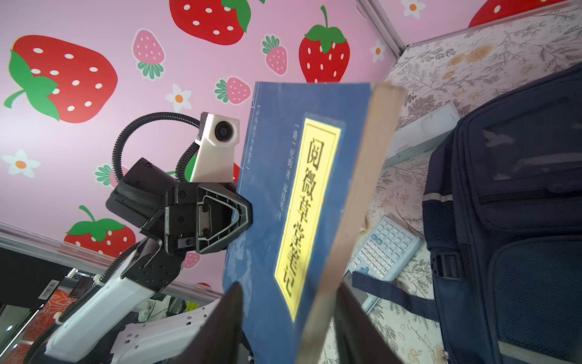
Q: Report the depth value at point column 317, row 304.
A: 8.7 cm
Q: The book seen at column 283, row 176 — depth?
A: 11.9 cm
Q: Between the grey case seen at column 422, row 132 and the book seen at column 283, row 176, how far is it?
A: 39.7 cm
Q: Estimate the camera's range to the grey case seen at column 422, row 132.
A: 40.0 cm
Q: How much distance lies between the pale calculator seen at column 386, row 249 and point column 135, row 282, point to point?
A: 37.3 cm
